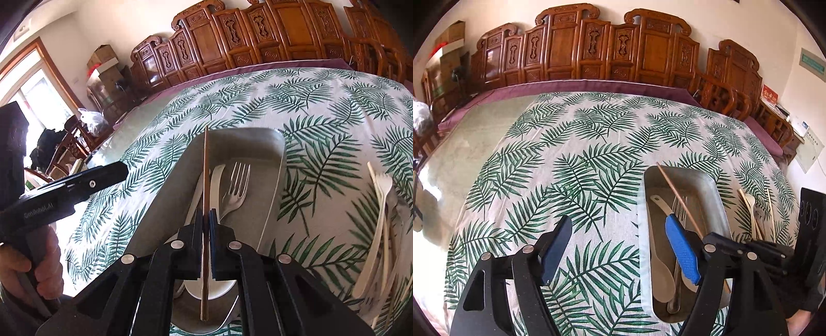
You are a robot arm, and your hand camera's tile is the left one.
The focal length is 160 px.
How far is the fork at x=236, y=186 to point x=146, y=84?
about 185.7 centimeters
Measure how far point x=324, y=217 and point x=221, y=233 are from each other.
about 11.9 centimeters
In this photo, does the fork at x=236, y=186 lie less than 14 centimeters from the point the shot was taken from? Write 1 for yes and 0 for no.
0
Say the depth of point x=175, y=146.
about 32.6 centimeters
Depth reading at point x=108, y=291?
about 4.6 centimeters
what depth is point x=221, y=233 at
about 9.2 centimeters
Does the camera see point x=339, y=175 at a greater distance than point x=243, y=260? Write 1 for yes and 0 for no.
1
